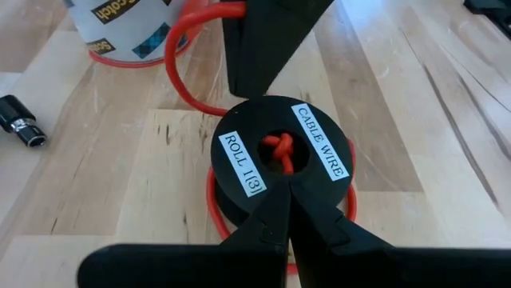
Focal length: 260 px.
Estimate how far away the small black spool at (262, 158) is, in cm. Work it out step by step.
Physical size ≈ 6.7 cm
Edges: (213, 168), (347, 141)
Size in the image = √((347 - 213)² + (168 - 141)²) = 137 px
Distance = focal length × physical size / size in the image = 260 × 6.7 / 137 = 12.7 cm
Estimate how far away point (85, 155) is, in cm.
14.6
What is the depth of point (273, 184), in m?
0.113
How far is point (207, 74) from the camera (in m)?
0.197
